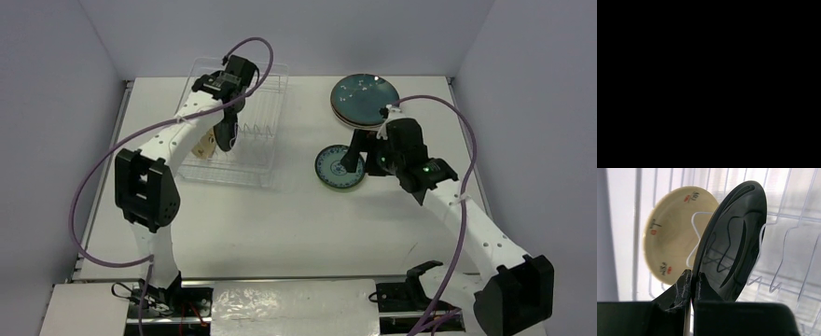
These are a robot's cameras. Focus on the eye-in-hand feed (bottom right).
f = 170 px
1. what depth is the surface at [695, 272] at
Around 12.2 cm.
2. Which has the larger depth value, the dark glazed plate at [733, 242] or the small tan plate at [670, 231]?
The small tan plate.
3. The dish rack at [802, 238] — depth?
Around 25.1 cm.
